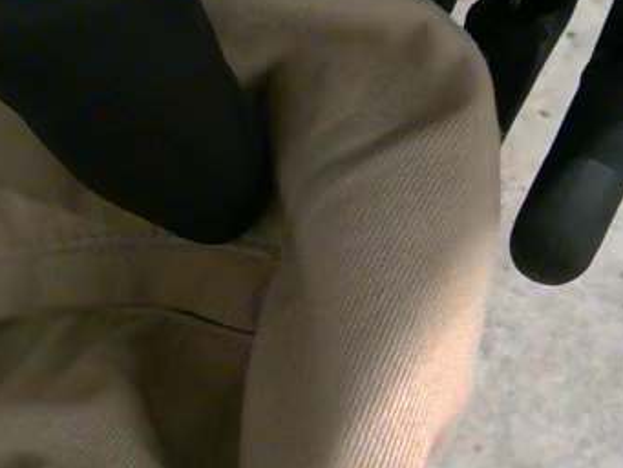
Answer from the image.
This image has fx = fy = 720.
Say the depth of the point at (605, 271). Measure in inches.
Approx. 19 inches.
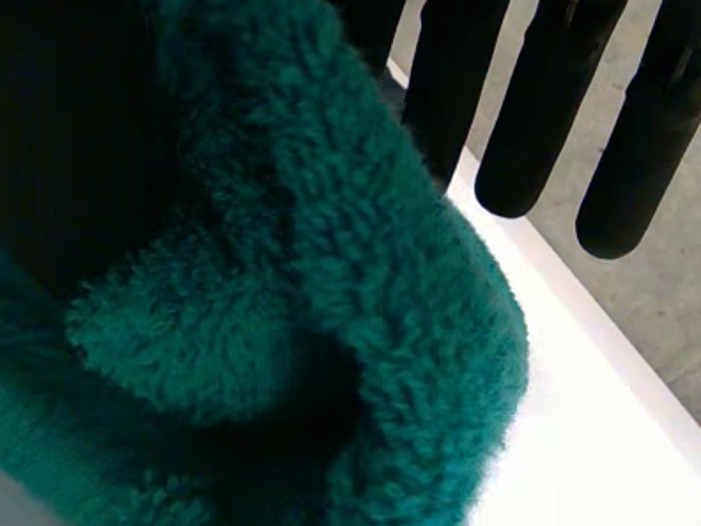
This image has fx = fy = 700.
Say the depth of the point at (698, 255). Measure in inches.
Approx. 24 inches.
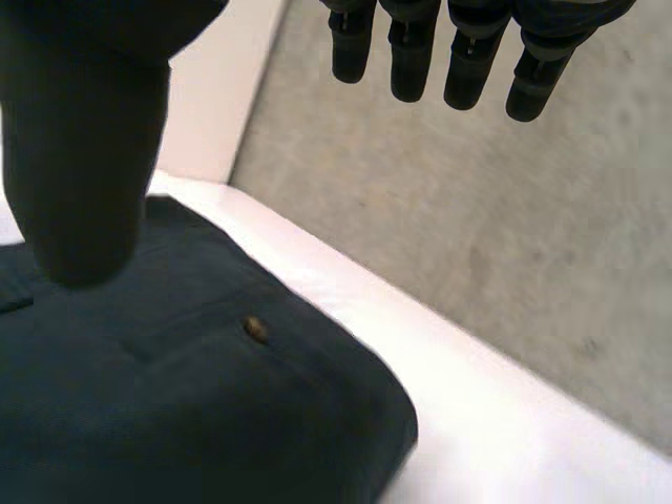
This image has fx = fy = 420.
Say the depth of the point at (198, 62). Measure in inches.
Approx. 32 inches.
